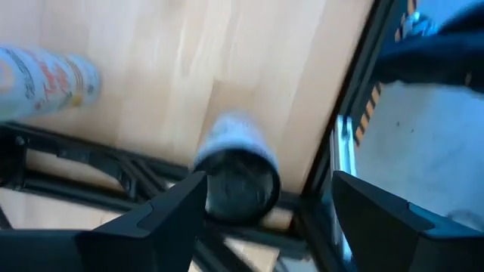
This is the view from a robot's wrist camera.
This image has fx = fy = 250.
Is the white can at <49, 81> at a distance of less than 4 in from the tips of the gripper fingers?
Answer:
No.
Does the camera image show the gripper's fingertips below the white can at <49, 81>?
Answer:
Yes.
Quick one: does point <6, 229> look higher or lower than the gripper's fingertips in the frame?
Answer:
Lower.
